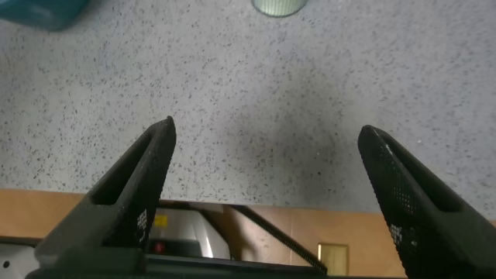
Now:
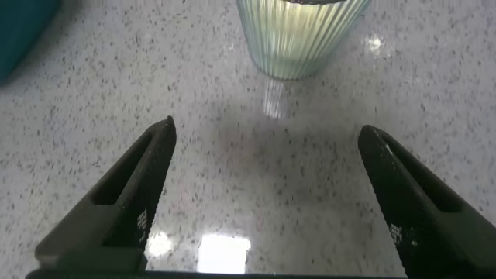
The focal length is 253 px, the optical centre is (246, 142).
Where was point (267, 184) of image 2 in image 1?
[265, 87]
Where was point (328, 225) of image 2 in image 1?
[309, 113]
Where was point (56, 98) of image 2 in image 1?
[107, 35]
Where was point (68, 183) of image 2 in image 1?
[117, 93]
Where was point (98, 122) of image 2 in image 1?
[139, 51]
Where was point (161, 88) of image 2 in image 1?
[186, 26]
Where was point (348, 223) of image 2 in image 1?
[324, 111]
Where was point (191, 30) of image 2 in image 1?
out of view
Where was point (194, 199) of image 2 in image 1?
[211, 100]
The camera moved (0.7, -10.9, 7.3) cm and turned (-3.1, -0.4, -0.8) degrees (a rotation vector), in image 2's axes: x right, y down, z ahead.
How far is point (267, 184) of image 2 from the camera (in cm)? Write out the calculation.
Same point in image 1: (265, 87)
Lens distortion: small
Corrected for the turn = (265, 87) rotated by (3.1, 0.4, 0.8) degrees = (268, 73)
Disparity in y = 73 - 184 = -111 px
Pixels from centre = 73 - 142 = -69 px
Depth = (focal length × move down - pixels from centre × move ahead) / disparity = (253 × (-10.9) - (-69) × 7.3) / (-111) = (-2757.7 - (-503.7)) / (-111) = -2254 / (-111) = 20.3 cm
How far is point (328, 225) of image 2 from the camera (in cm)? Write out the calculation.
Same point in image 1: (309, 113)
Lens distortion: small
Corrected for the turn = (309, 113) rotated by (3.1, 0.4, 0.8) degrees = (312, 100)
Disparity in y = 100 - 225 = -125 px
Pixels from centre = 100 - 142 = -42 px
Depth = (focal length × move down - pixels from centre × move ahead) / disparity = (253 × (-10.9) - (-42) × 7.3) / (-125) = (-2757.7 - (-306.6)) / (-125) = -2451.1 / (-125) = 19.6 cm
